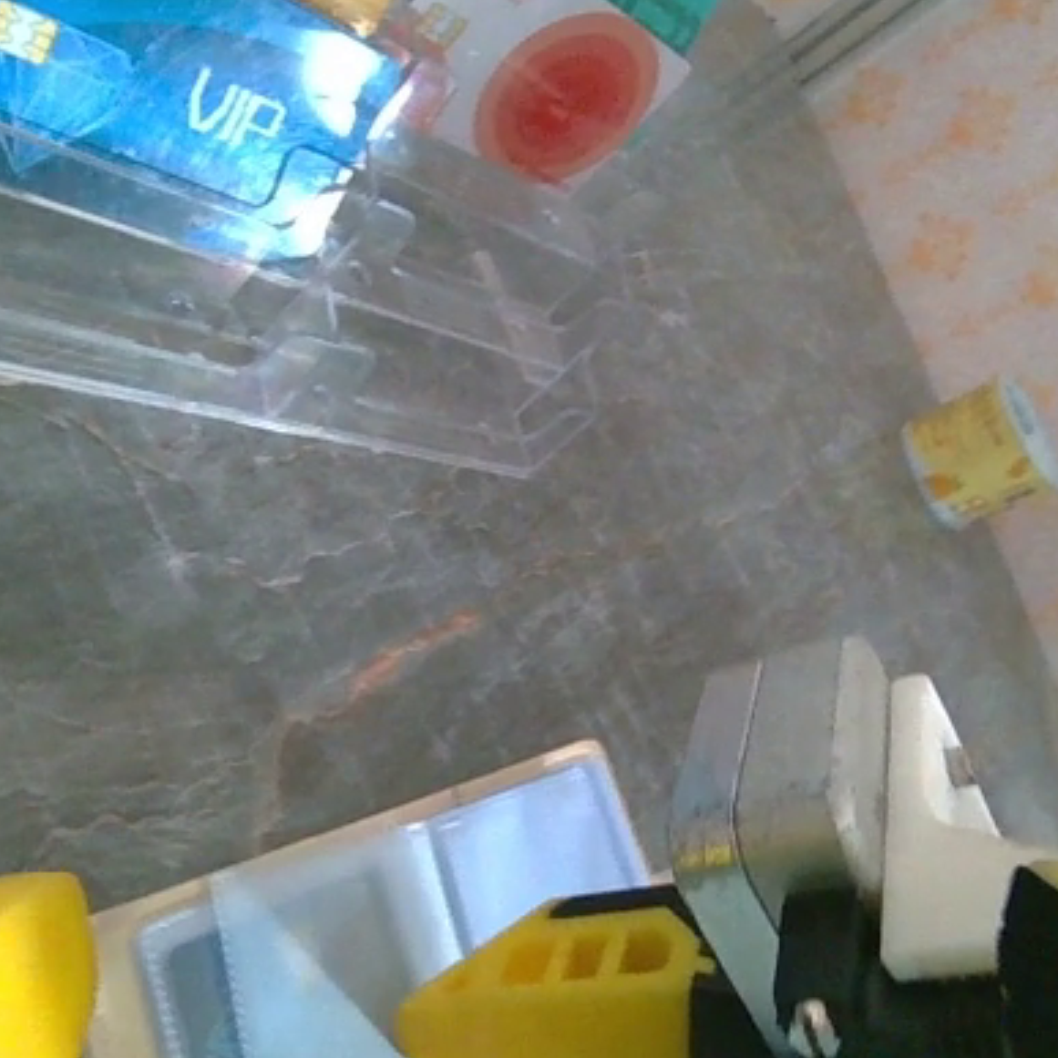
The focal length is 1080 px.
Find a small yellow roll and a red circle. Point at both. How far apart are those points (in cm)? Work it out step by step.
Small yellow roll: pixel (982, 455), depth ≈ 60.8 cm
Red circle: pixel (575, 86), depth ≈ 28.6 cm
Offset across the image ≈ 25.7 cm
Depth offset = 60.8 - 28.6 = 32.2 cm
Straight-line distance = √(offset across the image² + depth offset²) = √(25.7² + 32.2²) = 41.2 cm
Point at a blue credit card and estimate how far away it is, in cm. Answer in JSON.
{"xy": [88, 64], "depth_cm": 19.7}
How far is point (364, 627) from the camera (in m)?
0.259
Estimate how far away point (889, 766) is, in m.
0.129
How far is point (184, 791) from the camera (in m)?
0.207
